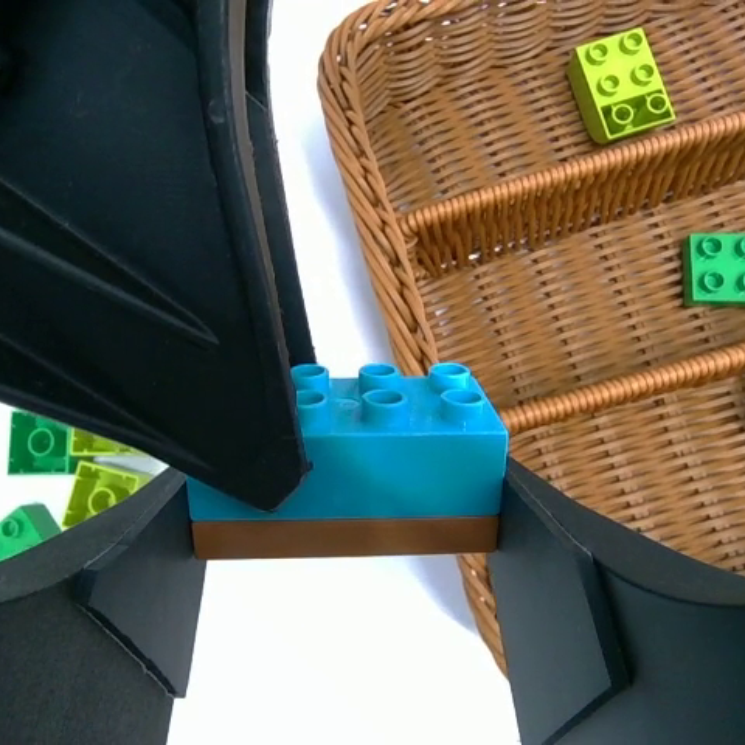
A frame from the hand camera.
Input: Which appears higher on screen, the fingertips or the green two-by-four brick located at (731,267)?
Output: the green two-by-four brick located at (731,267)
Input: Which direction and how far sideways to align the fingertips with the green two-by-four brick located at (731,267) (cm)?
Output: right by 16.7 centimetres
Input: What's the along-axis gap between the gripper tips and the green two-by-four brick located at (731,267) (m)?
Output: approximately 0.128 metres
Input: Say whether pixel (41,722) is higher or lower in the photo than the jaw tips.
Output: lower
